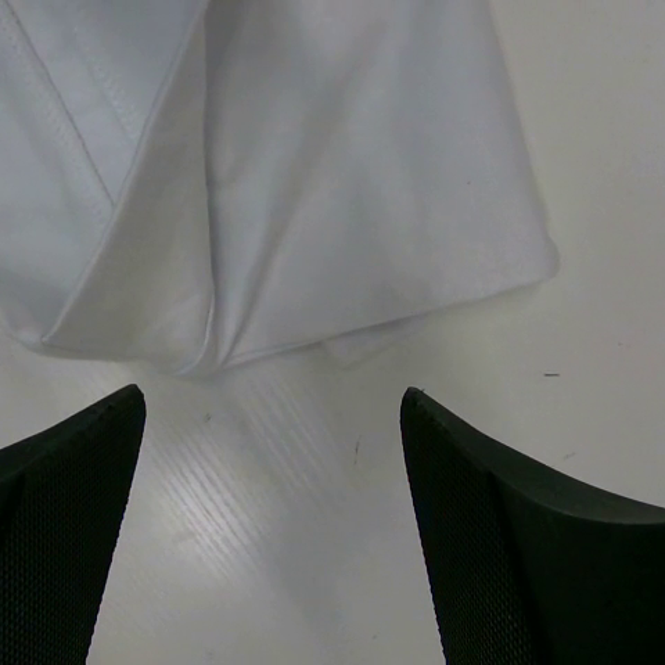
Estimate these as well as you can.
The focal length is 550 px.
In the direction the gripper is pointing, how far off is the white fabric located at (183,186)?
Approximately 0.098 m.
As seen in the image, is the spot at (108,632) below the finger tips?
Yes.
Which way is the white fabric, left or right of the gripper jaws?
Left, no doubt.
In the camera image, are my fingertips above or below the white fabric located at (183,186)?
The fingertips appear below the white fabric located at (183,186) in the camera image.
